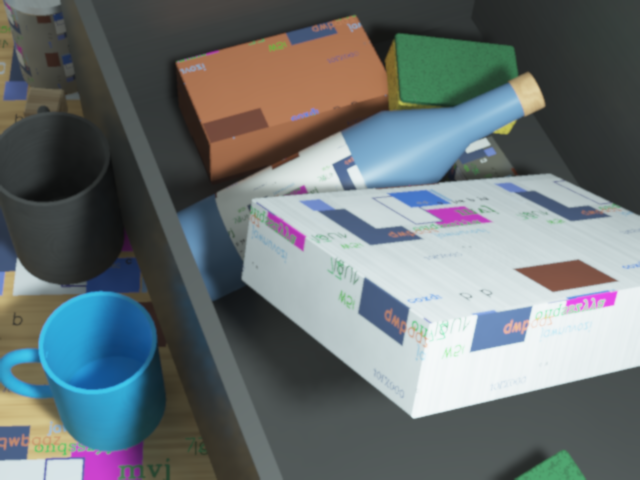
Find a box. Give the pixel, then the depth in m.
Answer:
(279, 95), 0.968 m

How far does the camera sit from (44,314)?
0.915m

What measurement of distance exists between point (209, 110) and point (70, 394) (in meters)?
0.289

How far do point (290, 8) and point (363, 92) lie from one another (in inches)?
4.23

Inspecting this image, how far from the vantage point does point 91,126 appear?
2.901 feet

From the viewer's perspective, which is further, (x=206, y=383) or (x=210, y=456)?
(x=210, y=456)

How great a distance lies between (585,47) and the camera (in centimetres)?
92.8

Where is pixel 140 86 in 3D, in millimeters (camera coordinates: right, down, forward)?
(-161, -138, 1017)

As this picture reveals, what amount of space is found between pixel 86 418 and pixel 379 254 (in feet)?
0.855

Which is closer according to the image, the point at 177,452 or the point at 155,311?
the point at 177,452

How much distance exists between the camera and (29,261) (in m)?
0.916

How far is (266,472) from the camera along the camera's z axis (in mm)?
614

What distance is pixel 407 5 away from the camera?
3.502 ft

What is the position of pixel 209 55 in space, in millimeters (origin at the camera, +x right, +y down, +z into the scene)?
(-96, -160, 986)

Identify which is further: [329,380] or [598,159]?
[598,159]

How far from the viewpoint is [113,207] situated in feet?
2.957

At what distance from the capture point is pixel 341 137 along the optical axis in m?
0.875

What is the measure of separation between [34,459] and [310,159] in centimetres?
30.6
